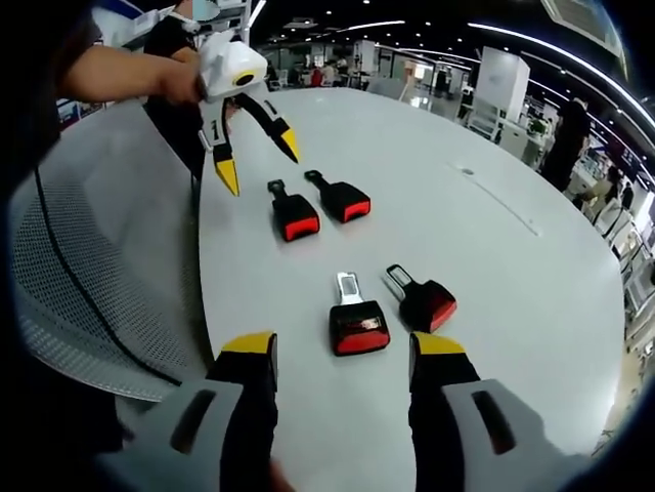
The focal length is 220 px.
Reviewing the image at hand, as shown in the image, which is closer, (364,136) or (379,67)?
(364,136)

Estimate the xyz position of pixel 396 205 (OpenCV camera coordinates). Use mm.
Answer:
(106, -70, 354)

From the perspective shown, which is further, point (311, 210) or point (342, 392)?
point (311, 210)

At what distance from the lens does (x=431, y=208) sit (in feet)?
1.17

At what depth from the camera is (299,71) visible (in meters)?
3.85

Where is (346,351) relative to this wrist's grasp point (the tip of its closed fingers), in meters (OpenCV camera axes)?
(0.007, 0.030, 0.051)

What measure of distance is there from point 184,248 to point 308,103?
3.392 feet

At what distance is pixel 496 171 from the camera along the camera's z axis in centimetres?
55.5

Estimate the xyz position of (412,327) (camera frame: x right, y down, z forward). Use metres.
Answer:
(0.082, 0.083, 0.203)

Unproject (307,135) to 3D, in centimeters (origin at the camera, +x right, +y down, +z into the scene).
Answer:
(-7.6, -32.4, 57.7)

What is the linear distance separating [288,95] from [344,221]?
134.0cm

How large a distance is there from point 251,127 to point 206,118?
56.1 cm

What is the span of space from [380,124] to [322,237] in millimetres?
631

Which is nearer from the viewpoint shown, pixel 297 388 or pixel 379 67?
pixel 297 388

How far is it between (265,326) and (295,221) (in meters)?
0.13

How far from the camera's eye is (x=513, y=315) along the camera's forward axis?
209 millimetres

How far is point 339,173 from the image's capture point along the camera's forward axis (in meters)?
0.42

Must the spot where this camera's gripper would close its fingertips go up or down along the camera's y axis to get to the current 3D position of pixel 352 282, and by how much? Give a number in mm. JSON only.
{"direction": "up", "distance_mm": 23}

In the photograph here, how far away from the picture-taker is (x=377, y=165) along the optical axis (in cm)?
45.8

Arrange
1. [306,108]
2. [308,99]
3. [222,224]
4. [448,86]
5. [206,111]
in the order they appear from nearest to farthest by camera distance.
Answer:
1. [206,111]
2. [222,224]
3. [306,108]
4. [308,99]
5. [448,86]

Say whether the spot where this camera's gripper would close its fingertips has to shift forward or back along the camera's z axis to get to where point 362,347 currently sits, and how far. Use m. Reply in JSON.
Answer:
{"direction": "forward", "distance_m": 0.052}

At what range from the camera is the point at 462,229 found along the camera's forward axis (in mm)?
323

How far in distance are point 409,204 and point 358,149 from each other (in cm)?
24.4

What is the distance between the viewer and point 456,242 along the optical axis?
11.79 inches

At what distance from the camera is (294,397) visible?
15.5 centimetres

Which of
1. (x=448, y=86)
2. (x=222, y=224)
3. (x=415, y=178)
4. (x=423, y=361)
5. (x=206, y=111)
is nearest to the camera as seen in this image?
(x=423, y=361)

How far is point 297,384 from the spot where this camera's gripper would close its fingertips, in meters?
0.08
